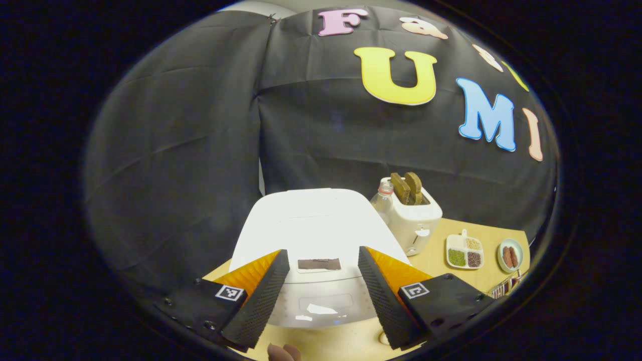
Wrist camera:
Estimate the camera's range to the spot at pixel 389,131.
[A] 18.5 centimetres
[B] 43.7 centimetres
[C] 28.4 centimetres
B
Is the spot at pixel 458,175 nearer to the camera than the spot at pixel 281,187, or the other way round?
[A] the spot at pixel 458,175
[B] the spot at pixel 281,187
A
Tell me how far into the scene the spot at pixel 342,64 sits, measured from the camera.
[A] 26.8 centimetres
[B] 39.9 centimetres
B
depth of the spot at pixel 374,89
[A] 38.9 centimetres
[B] 56.0 centimetres
[C] 80.5 centimetres
A
The spot at pixel 435,132 — depth?
[A] 37.1 centimetres
[B] 74.9 centimetres
A
